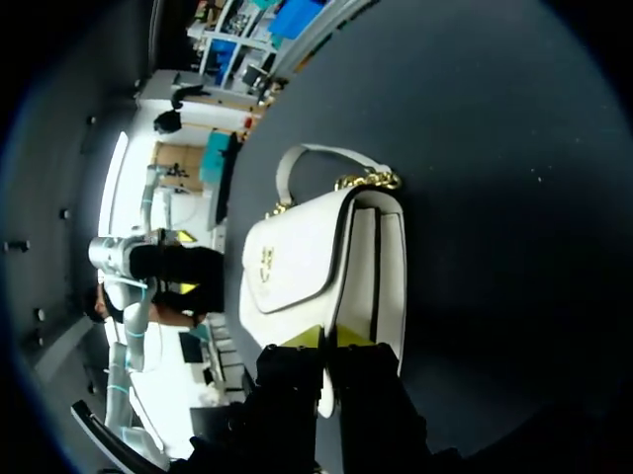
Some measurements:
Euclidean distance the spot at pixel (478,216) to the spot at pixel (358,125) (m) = 0.137
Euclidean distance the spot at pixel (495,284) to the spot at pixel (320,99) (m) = 0.283
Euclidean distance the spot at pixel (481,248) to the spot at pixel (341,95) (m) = 0.216
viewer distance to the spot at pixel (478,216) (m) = 0.090
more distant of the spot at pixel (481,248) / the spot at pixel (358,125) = spot at pixel (358,125)
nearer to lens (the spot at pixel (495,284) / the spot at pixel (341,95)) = spot at pixel (495,284)
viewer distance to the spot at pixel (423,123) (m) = 0.116
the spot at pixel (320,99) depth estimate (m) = 0.234
